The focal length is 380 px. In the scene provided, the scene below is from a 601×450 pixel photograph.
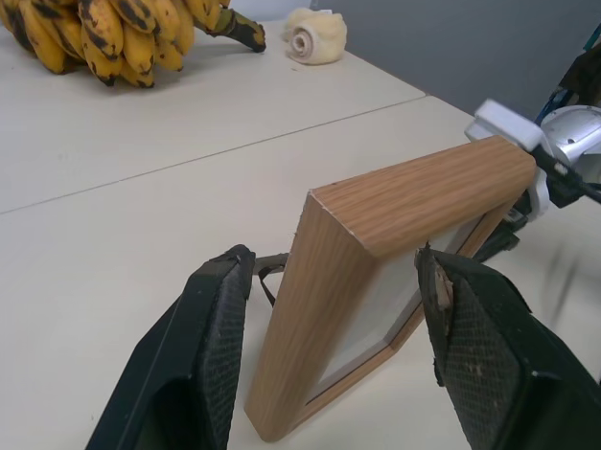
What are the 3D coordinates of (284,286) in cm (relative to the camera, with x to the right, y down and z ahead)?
(-0.5, 2.1, 12.6)

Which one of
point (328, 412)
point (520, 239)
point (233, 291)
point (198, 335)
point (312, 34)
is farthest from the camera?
point (312, 34)

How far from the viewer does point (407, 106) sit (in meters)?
0.59

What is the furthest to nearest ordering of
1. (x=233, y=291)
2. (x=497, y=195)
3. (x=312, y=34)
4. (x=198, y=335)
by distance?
(x=312, y=34) > (x=497, y=195) > (x=233, y=291) > (x=198, y=335)

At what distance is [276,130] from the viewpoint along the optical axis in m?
0.44

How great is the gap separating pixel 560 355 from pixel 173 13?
0.46 metres

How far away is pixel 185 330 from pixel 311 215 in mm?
50

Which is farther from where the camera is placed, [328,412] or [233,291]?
[328,412]

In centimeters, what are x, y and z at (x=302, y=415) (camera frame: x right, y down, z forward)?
(0.1, 10.3, 20.1)

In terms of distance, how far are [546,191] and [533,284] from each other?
10.6 cm

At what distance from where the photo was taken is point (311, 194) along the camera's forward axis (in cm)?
10.3

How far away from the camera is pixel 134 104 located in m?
0.41

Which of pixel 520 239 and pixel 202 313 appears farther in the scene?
pixel 520 239

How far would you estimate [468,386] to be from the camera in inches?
2.94

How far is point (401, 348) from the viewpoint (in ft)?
0.86

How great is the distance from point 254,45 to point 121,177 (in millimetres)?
368

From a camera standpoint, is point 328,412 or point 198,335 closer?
point 198,335

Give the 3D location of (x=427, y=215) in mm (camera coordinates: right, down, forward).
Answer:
(37, -3, 109)

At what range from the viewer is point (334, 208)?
0.328ft

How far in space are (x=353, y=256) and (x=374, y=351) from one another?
0.15 m

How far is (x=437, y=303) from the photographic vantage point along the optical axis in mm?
87

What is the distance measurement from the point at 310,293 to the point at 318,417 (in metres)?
0.14

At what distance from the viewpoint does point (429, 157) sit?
0.440 ft
